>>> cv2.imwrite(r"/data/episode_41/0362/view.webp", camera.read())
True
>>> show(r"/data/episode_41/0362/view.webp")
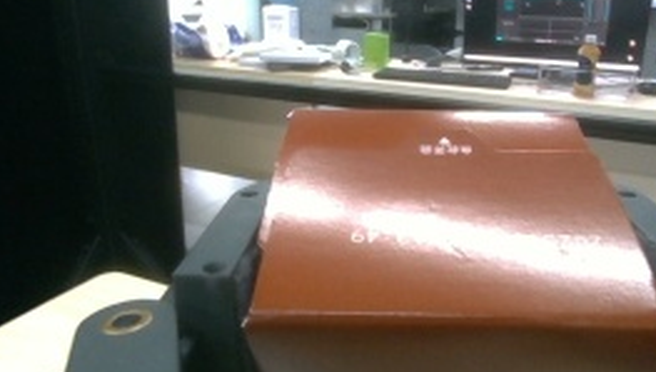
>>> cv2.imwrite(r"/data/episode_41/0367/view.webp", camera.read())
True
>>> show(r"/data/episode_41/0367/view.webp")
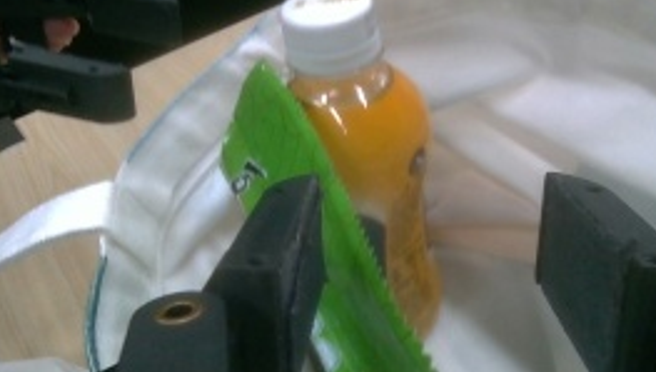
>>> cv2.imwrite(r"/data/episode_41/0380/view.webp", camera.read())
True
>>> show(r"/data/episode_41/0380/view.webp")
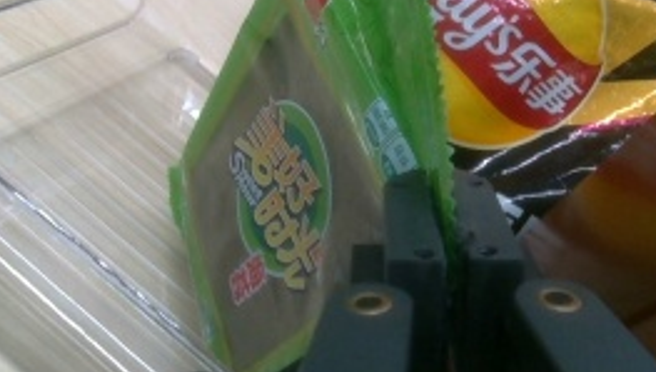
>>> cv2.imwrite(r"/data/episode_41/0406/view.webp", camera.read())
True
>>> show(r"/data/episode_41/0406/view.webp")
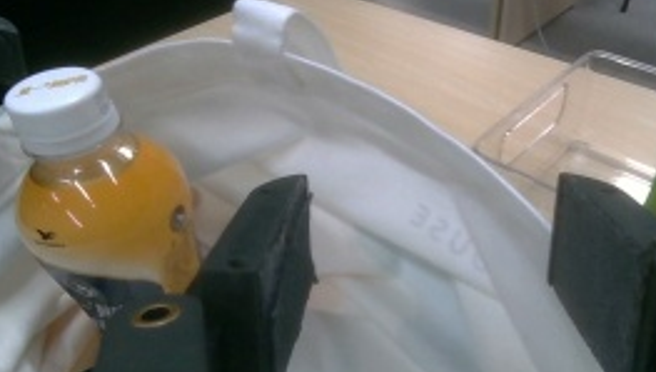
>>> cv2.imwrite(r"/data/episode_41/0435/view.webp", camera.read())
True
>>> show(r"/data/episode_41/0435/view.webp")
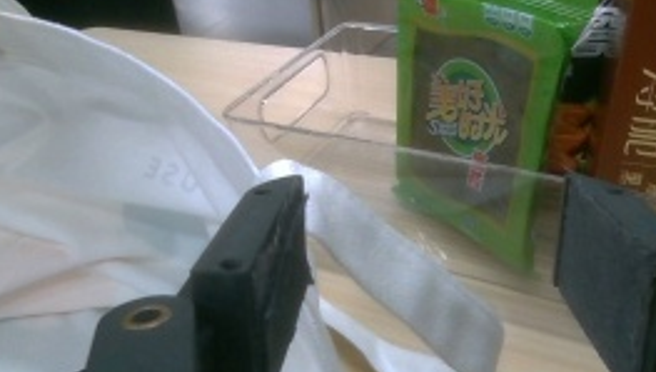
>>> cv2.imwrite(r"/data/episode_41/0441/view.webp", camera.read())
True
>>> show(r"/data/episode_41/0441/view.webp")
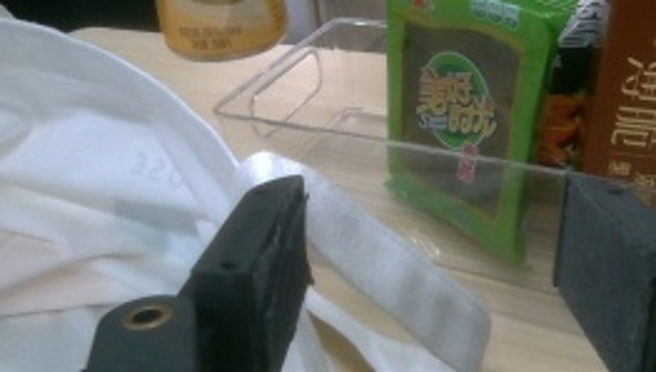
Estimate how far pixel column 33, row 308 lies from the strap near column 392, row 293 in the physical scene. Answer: 0.2 m.
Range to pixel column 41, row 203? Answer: 0.3 m.
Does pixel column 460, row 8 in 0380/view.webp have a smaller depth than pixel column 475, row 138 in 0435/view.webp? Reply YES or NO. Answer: YES.
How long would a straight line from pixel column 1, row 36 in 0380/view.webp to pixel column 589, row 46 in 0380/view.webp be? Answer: 0.3 m.
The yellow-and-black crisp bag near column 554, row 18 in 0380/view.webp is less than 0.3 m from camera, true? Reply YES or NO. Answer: YES.
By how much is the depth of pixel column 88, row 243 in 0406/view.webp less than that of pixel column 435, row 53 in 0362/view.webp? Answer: 1.9 m.
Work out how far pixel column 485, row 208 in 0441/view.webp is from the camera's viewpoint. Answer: 0.3 m.
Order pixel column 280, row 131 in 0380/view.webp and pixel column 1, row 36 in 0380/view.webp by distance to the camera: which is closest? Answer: Pixel column 280, row 131 in 0380/view.webp.
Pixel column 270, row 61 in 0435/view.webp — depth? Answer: 0.6 m.
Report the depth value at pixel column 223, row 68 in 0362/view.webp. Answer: 1.9 m.
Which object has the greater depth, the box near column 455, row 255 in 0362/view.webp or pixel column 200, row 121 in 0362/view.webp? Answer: Pixel column 200, row 121 in 0362/view.webp.
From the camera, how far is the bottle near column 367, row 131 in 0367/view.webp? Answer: 0.2 m.
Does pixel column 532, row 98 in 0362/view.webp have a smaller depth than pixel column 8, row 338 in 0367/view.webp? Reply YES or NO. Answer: NO.
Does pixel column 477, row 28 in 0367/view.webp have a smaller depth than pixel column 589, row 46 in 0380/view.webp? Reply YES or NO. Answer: NO.
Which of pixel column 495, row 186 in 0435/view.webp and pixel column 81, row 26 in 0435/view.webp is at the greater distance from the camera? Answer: Pixel column 81, row 26 in 0435/view.webp.
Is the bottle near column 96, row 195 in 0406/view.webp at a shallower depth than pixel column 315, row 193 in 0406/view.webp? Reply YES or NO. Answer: YES.
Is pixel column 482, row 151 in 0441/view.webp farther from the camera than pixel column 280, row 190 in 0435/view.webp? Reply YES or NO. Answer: YES.
